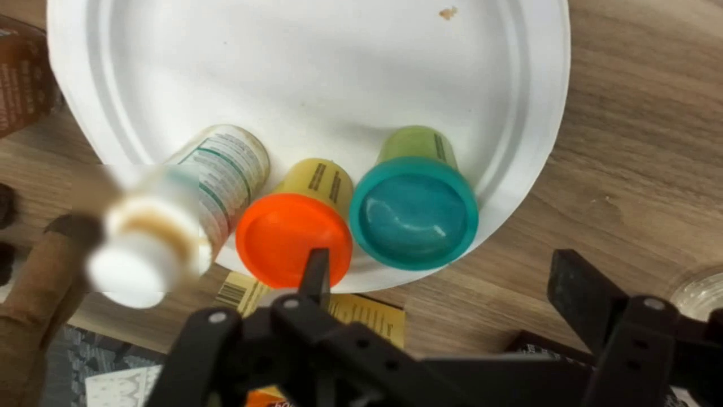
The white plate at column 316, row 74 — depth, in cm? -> The depth is 18.9cm.
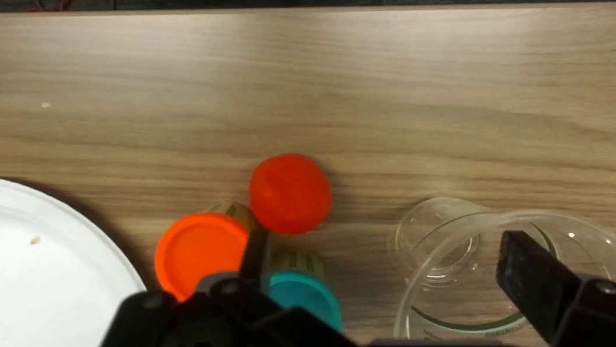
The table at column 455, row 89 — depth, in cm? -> The depth is 24.7cm.
